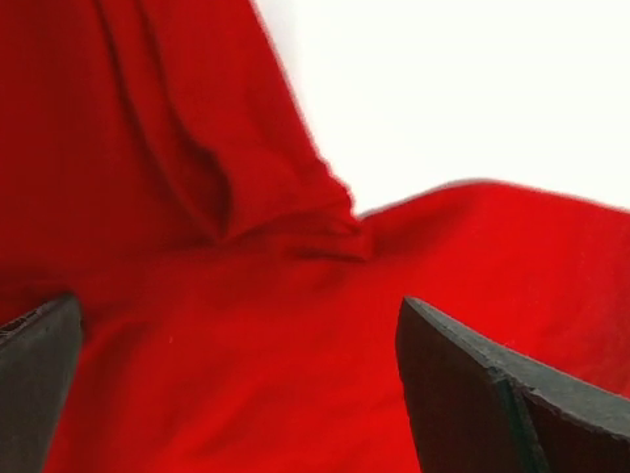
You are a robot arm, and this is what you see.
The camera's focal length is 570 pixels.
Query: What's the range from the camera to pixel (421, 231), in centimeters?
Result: Roughly 23.6 cm from the viewpoint.
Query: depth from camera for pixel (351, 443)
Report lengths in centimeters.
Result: Depth: 23.8 cm.
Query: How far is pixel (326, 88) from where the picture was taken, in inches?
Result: Estimated at 7.3 in.
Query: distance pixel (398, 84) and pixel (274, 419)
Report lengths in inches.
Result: Roughly 5.1 in in a straight line.
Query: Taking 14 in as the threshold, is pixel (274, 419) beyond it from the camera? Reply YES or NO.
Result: NO.
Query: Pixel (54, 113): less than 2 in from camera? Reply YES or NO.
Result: NO.
